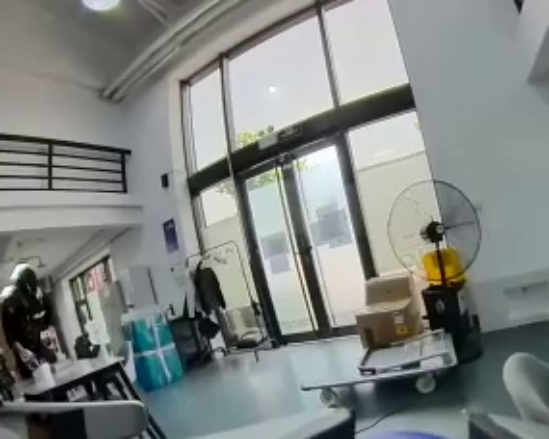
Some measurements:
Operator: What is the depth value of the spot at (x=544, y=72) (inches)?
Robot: about 74.7 inches
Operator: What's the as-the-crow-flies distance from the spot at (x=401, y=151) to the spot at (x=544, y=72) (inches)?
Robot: about 70.4 inches
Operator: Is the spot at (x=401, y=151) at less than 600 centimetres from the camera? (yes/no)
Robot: yes
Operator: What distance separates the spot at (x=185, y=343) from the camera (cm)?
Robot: about 443.0 centimetres
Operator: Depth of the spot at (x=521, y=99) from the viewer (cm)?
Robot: about 211.0 centimetres
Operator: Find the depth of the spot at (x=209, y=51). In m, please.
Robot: about 4.723 metres
